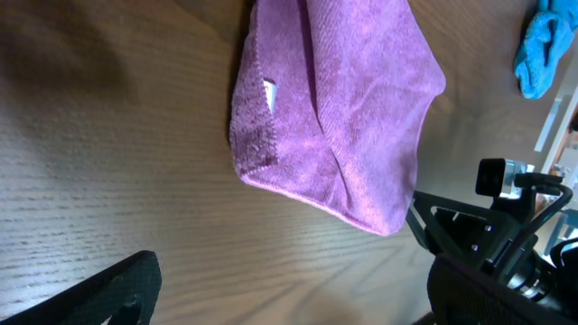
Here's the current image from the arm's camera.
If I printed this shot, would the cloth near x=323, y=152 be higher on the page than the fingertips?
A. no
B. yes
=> B
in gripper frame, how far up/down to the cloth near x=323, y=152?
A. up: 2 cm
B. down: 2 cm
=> B
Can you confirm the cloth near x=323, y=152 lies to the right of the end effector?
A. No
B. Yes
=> B
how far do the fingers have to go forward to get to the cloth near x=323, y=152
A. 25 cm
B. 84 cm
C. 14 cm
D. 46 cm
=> C
